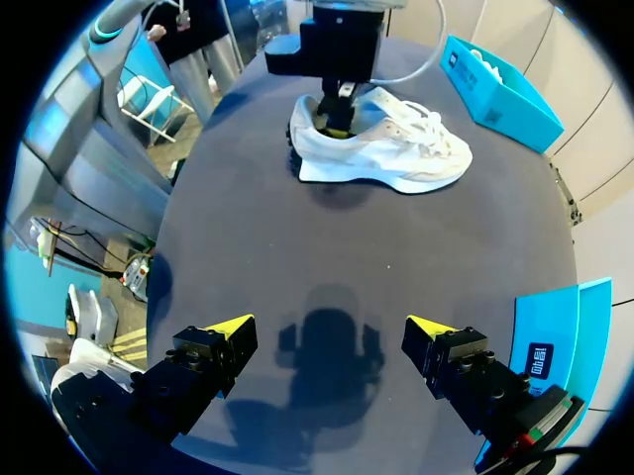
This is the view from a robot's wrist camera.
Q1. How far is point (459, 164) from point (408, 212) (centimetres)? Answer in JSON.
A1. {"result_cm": 11.4}

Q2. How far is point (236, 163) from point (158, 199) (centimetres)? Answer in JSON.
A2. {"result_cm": 45.2}

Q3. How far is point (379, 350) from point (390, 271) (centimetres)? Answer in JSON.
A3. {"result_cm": 10.6}

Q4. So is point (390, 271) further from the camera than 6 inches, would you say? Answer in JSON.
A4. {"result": true}

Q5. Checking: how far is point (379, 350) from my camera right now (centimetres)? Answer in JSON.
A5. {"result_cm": 23.9}

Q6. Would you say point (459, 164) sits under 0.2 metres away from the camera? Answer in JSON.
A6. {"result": false}

